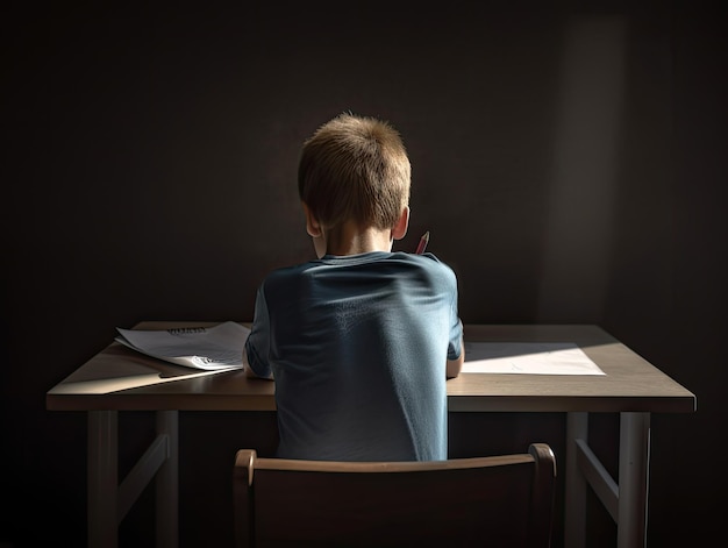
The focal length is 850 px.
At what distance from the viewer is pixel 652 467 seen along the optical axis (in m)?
2.04

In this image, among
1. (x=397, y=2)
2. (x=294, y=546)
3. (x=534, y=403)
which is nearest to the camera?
(x=294, y=546)

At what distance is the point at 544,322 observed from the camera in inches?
79.0

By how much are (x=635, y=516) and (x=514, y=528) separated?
656mm

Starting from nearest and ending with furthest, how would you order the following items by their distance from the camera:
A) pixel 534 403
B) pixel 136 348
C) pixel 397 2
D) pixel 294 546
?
pixel 294 546
pixel 534 403
pixel 136 348
pixel 397 2

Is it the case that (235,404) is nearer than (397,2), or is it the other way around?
(235,404)

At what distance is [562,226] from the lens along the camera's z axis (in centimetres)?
199

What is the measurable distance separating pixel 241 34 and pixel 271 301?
94 cm

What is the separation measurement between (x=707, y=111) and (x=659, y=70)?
0.48 feet

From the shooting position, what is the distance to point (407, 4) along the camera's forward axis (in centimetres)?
193

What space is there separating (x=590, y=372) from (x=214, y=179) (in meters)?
0.97

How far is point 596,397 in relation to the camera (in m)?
1.35

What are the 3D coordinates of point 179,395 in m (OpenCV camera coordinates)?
(-0.29, 0.19, 1.35)

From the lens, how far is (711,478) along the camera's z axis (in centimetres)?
205

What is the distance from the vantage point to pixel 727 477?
6.74ft

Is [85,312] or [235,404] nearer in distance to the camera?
[235,404]

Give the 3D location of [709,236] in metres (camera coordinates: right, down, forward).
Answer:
(0.81, -0.09, 1.99)

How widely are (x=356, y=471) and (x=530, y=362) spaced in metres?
0.79

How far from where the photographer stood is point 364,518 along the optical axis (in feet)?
2.85

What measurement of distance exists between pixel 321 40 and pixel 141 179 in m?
0.53

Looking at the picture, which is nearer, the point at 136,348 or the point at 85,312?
the point at 136,348

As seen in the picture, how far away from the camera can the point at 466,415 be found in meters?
2.06

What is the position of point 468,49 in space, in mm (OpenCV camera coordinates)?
(238, -513, 1941)
